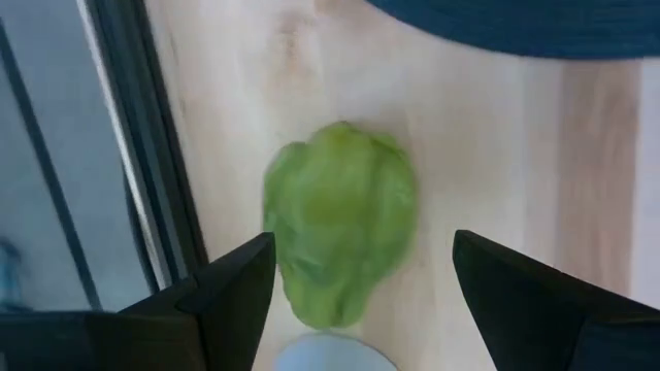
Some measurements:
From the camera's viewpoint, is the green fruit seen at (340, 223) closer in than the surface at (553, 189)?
Yes.
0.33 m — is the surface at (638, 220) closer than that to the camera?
Yes.
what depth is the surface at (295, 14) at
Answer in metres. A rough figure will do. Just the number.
0.16
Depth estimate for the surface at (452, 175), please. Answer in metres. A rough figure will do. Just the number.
0.16
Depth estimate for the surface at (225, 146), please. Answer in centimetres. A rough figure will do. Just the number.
19
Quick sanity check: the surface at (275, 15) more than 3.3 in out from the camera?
Yes.
